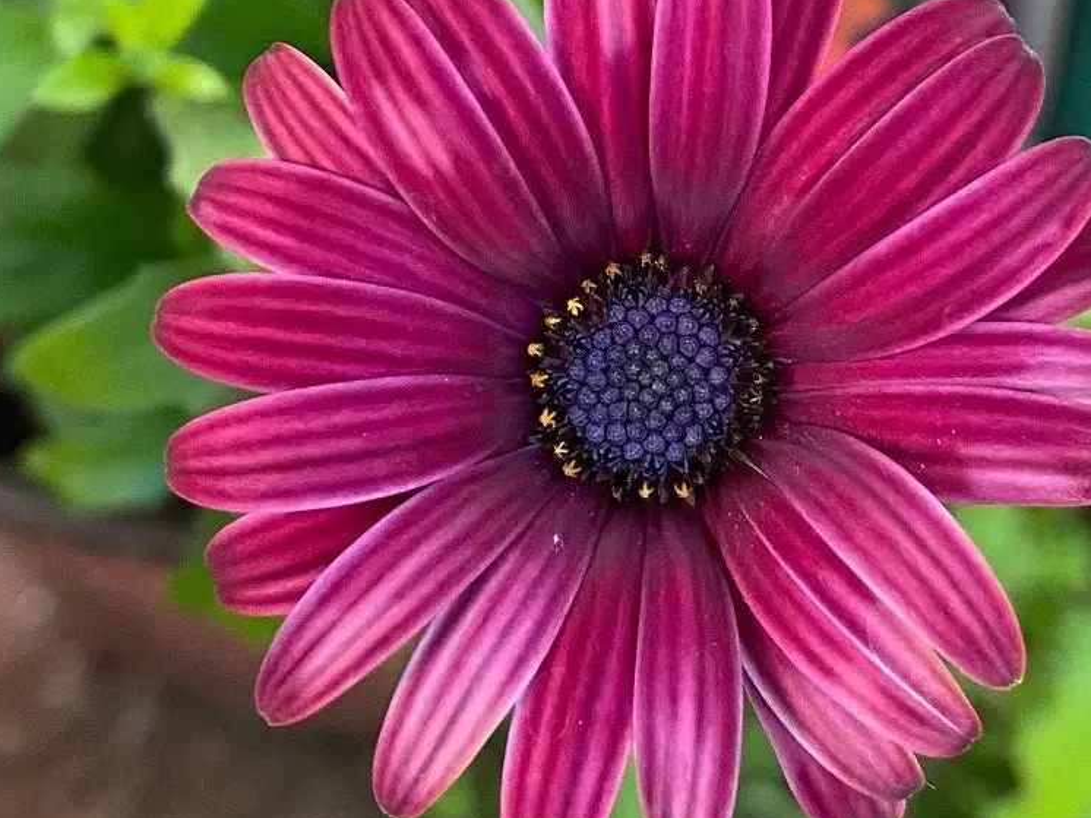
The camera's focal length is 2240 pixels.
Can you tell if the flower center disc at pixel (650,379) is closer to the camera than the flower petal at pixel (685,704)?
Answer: No.
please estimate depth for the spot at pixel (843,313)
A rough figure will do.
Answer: 15 cm.
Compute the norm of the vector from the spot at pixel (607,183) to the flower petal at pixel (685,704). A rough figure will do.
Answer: 4 cm.
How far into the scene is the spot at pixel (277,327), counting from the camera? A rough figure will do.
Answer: 14 cm.
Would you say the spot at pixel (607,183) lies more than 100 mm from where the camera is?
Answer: Yes.
